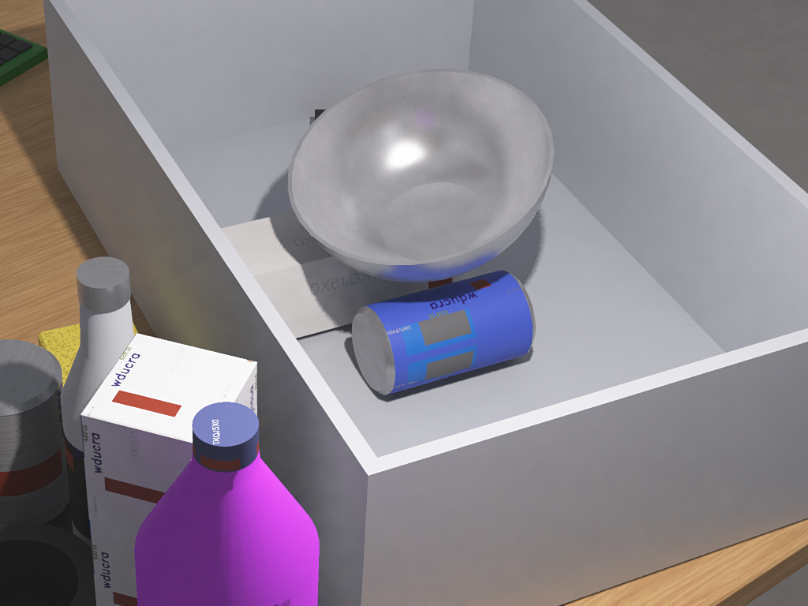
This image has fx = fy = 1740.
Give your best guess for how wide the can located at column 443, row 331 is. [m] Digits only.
0.06
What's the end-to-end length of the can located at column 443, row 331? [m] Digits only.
0.13
